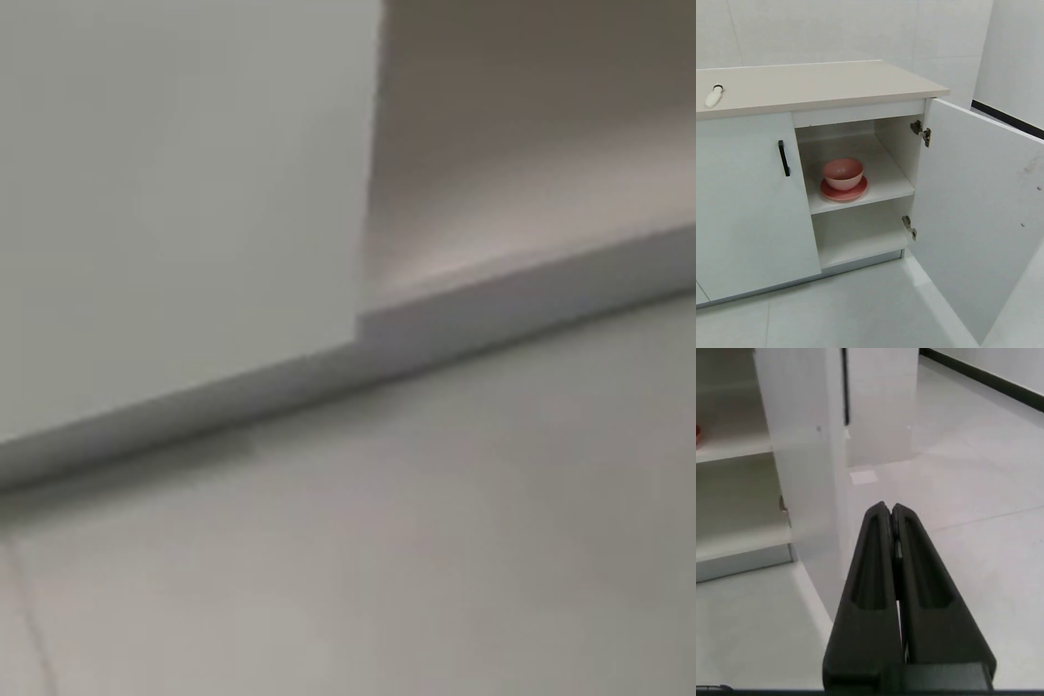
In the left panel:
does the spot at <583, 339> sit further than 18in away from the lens Yes.
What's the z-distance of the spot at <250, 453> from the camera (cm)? Estimated at 89.3cm.
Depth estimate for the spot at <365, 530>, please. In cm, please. Around 86.6cm.
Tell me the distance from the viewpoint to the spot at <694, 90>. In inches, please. It's 38.2in away.
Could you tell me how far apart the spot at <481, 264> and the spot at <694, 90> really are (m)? It comes to 0.221m.
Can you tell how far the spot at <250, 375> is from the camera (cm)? The depth is 88.2cm.
